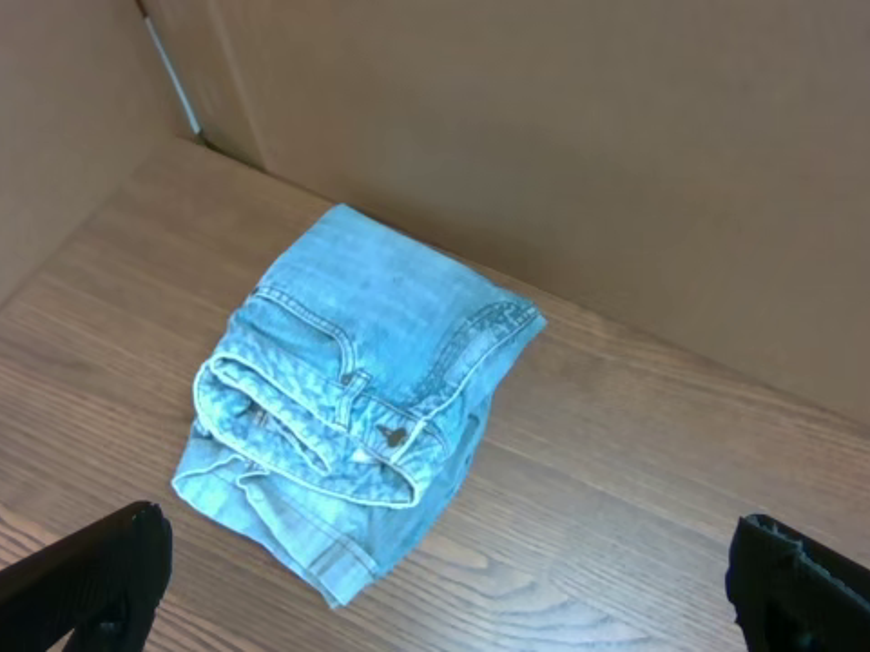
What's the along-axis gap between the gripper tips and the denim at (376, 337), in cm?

35.6 cm ahead.

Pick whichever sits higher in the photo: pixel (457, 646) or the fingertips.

The fingertips are higher in the photo.

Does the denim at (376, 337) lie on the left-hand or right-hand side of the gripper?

Left.

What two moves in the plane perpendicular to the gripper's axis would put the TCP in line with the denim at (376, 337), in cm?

Move 6.3 cm left and 14.6 cm down.

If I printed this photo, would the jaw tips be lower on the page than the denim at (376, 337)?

Yes.

